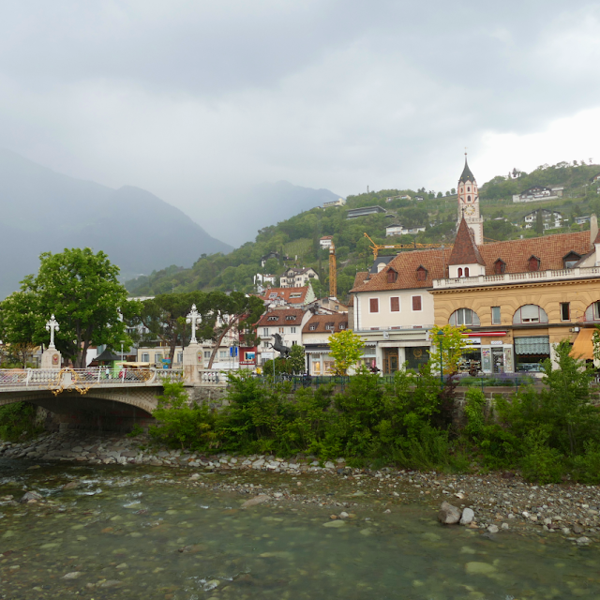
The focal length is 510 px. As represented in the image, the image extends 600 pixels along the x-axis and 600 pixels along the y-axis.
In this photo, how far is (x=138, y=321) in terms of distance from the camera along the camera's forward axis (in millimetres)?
60906

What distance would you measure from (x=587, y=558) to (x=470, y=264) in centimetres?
3050

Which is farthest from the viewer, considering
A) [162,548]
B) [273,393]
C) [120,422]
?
[120,422]

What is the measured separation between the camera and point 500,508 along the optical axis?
63.4ft

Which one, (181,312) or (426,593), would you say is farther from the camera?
(181,312)

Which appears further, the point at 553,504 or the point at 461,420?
the point at 461,420

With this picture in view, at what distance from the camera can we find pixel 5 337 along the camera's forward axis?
49.3 meters

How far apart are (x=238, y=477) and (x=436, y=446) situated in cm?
997

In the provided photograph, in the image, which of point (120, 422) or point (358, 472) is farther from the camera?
point (120, 422)

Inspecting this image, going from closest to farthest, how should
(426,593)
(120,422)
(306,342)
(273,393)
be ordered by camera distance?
(426,593) → (273,393) → (120,422) → (306,342)

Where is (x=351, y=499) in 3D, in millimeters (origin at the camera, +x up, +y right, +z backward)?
(-8426, 2161, -21562)

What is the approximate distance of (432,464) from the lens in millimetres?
24562

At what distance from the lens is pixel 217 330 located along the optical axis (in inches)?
2635

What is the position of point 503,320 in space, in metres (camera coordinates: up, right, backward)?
(-1.61, 16.31, -40.78)

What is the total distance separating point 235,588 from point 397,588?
4.46 metres

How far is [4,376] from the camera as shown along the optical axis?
2562 cm

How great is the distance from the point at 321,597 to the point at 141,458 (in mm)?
20228

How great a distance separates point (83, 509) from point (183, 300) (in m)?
37.5

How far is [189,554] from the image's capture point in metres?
16.4

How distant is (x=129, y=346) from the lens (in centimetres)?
4388

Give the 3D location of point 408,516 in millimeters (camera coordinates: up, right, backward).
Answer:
(-8179, 4098, -19297)

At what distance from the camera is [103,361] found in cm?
5412

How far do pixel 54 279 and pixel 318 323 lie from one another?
4345 cm
